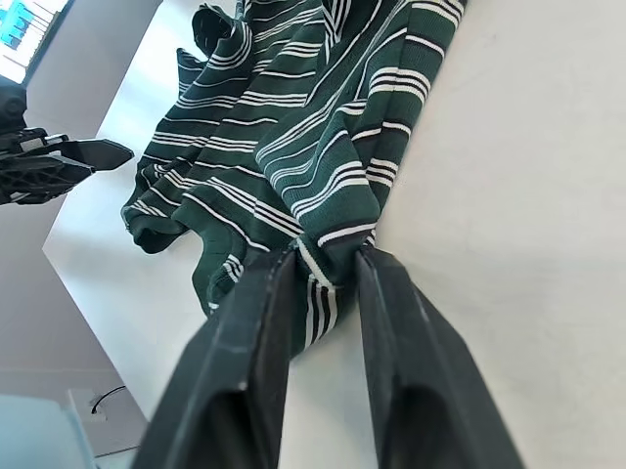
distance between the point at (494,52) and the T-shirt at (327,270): 10.9 cm
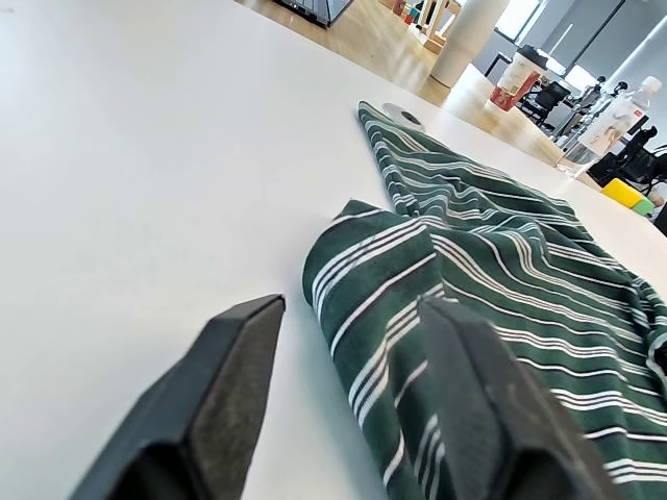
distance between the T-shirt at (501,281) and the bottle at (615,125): 63.8 cm
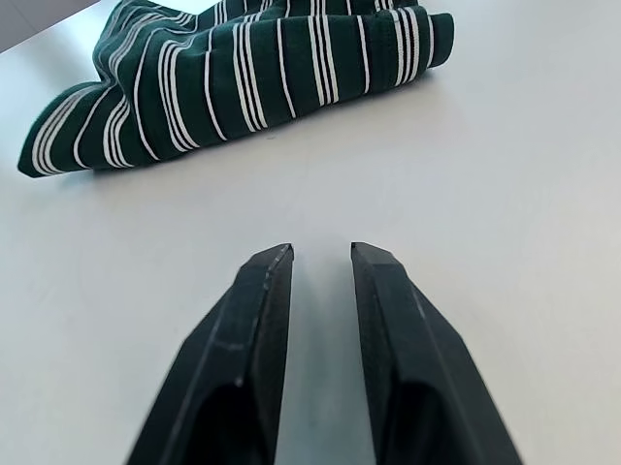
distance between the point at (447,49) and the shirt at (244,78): 10.7 cm
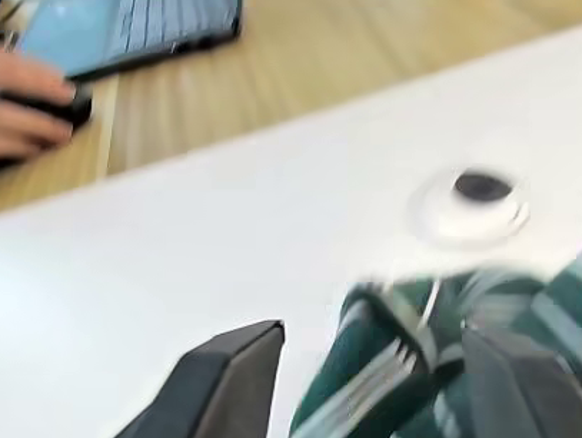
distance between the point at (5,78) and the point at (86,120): 5.5 cm
